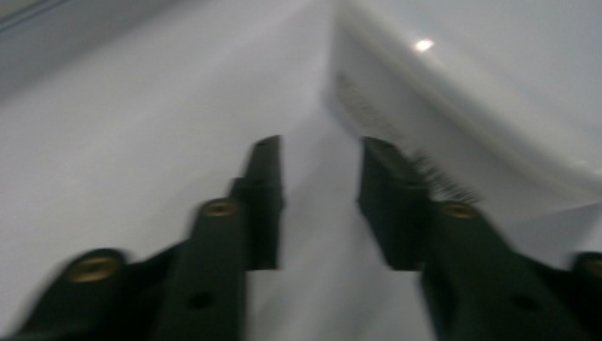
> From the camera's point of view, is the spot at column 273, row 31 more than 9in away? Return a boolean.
False
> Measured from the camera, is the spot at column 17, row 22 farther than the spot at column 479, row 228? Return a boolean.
True
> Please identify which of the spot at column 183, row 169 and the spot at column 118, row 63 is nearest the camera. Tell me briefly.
The spot at column 183, row 169.
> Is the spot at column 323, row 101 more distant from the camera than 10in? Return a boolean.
False
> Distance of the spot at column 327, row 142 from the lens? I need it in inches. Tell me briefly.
Estimated at 5.5in.
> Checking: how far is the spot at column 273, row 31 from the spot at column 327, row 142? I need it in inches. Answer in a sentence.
I get 2.8in.
